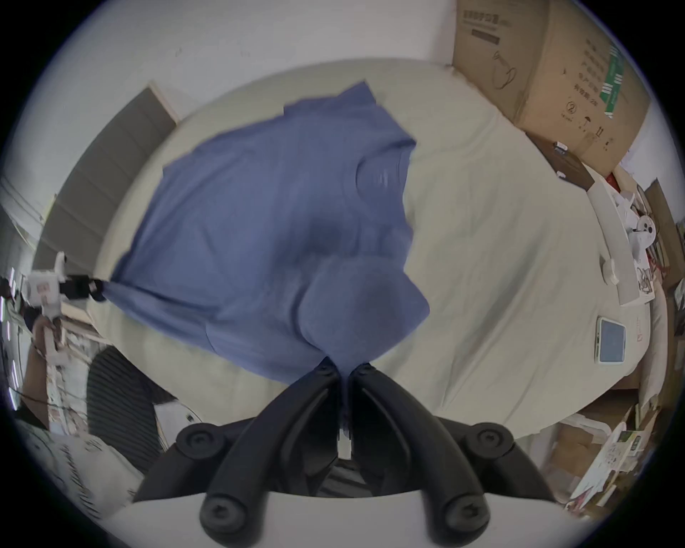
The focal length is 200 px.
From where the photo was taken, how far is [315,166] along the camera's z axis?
258 mm

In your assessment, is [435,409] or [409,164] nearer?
[435,409]

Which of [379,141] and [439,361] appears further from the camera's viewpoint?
[379,141]

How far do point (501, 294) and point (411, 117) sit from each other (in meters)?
0.361

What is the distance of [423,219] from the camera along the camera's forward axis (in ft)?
0.774

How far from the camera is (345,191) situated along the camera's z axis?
250 millimetres

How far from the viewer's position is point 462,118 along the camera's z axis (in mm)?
302

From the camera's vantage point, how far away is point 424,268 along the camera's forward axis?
0.216 meters

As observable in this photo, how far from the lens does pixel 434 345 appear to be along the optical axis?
0.186 m

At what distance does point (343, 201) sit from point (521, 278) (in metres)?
0.251

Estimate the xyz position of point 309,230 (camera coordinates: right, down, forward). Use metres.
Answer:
(-0.040, -0.053, 0.240)

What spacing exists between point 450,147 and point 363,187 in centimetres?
18.8

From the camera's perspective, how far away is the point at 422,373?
0.179 meters

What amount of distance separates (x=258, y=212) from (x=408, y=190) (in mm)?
203

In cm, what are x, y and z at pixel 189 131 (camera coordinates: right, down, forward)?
(-61.4, -57.4, 52.4)

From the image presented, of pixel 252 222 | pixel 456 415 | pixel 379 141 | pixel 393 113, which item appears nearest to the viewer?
pixel 456 415

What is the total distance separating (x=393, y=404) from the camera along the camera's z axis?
0.063 m

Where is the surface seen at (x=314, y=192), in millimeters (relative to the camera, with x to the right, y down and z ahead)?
(-37, -107, 250)

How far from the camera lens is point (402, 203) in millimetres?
246

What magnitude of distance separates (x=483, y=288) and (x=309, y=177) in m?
0.262

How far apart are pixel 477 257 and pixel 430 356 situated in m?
0.129

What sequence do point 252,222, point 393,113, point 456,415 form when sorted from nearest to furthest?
point 456,415 → point 252,222 → point 393,113
